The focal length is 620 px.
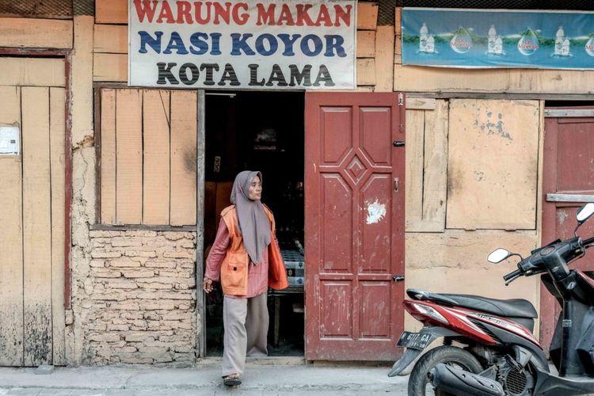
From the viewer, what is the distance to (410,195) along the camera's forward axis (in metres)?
5.63

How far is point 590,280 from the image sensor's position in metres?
4.18

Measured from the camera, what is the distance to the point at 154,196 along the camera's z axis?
5.52 meters

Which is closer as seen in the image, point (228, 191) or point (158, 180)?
point (158, 180)

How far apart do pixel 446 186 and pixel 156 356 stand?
302 centimetres

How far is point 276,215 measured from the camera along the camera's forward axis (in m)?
8.11

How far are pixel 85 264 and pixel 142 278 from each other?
52cm

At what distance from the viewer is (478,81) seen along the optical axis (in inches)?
222

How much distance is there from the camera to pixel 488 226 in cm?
564

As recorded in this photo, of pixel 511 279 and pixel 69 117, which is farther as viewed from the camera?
pixel 69 117

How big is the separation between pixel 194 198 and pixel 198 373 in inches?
60.4

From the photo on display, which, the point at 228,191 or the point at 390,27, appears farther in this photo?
the point at 228,191

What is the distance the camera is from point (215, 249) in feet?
16.7

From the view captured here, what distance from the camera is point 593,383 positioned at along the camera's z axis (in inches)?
163

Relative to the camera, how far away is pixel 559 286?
4.23 m

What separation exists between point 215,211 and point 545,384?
4.63 meters

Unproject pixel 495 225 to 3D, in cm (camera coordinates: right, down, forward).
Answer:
(180, 25, 564)

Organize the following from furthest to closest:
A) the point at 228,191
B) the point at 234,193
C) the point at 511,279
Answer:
the point at 228,191 → the point at 234,193 → the point at 511,279

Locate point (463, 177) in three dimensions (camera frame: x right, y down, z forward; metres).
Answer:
(1.51, -0.19, 5.63)

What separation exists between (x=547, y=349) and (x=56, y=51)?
17.1 feet

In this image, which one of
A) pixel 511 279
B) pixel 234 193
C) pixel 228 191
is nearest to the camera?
pixel 511 279

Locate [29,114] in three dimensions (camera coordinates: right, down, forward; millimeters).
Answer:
(-2349, -734, 5477)

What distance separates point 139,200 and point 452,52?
3.08 m
